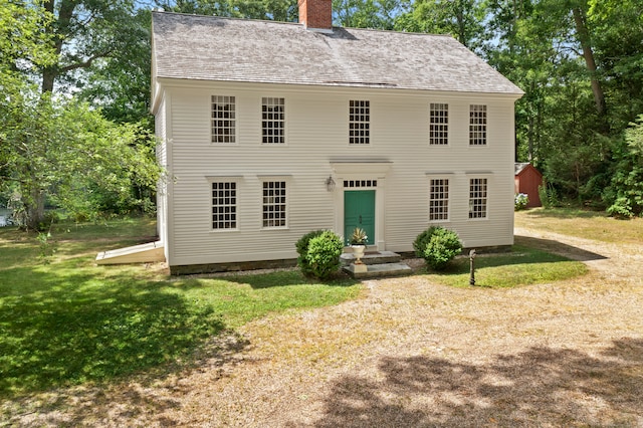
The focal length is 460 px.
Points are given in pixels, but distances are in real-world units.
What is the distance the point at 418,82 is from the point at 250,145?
690 centimetres

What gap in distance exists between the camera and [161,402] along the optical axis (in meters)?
7.21

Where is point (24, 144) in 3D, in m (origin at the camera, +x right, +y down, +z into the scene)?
(-6.19, -1.46, 9.66)

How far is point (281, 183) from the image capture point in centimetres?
1653

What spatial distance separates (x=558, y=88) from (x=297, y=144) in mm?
26651

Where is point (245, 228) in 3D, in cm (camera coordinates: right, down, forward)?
(-263, 51, 1608)

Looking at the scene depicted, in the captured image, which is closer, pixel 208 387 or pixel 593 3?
pixel 208 387

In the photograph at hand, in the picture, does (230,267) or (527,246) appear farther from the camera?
(527,246)

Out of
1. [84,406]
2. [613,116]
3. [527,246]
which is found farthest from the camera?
[613,116]

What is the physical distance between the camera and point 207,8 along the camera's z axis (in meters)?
36.0

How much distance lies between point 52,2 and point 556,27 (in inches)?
1268

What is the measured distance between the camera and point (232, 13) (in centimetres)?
3806

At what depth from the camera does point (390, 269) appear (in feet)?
51.2

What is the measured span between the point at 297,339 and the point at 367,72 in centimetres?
1155

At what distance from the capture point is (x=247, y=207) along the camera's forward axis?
1605 centimetres

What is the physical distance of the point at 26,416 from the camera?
6.88 metres

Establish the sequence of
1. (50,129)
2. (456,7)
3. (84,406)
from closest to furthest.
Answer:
(84,406) → (50,129) → (456,7)

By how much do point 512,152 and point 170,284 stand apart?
14.1 meters

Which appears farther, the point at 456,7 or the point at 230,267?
the point at 456,7

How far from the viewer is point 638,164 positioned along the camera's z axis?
27500 millimetres

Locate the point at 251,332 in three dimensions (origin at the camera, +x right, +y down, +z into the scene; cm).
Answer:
(-155, 262, 1029)

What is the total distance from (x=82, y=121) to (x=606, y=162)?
32.4 metres

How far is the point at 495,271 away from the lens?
15562 mm
